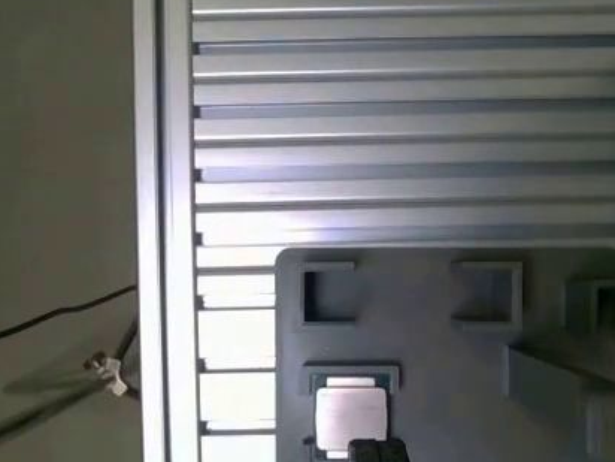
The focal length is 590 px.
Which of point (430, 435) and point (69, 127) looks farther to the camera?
point (69, 127)

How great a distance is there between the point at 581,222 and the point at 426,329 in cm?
12.0

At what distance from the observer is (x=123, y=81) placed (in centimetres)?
122.5

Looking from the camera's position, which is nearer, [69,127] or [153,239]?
[153,239]

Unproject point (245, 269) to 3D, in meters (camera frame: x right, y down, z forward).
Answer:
(-0.039, 0.025, 0.372)

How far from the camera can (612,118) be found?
14.47 inches

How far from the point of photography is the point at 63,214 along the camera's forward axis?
3.976ft

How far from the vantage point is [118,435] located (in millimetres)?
1192

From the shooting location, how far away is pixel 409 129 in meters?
0.373

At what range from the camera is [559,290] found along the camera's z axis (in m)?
0.356

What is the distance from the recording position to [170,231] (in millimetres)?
377

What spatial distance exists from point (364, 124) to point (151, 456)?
0.813 feet

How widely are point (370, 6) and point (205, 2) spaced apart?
104 millimetres

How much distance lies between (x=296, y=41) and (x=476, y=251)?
0.173m

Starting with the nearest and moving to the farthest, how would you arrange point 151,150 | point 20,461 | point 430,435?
point 430,435
point 151,150
point 20,461

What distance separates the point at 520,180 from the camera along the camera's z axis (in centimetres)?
36.8

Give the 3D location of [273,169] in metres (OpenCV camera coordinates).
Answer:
(-0.021, -0.038, 0.376)

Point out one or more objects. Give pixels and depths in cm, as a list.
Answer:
- cpu (350,414): 34.1 cm
